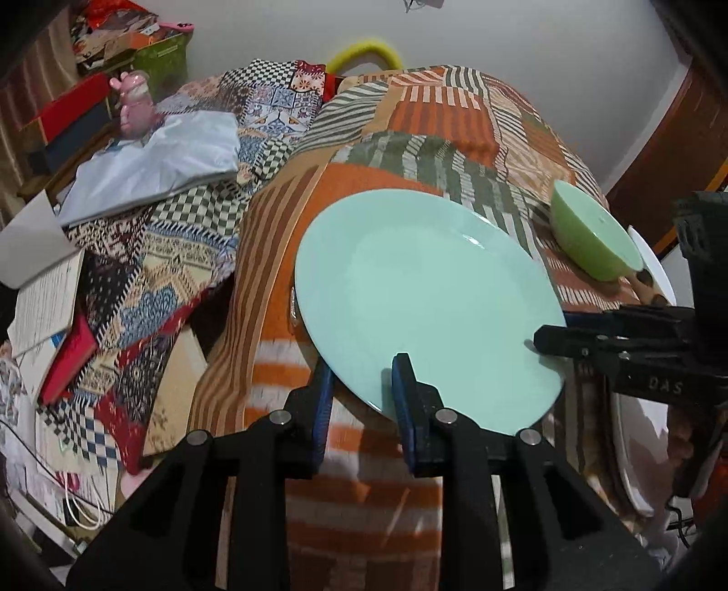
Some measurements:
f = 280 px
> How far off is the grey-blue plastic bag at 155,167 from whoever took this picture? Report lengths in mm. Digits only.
346
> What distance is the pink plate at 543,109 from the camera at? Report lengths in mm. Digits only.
not in the image
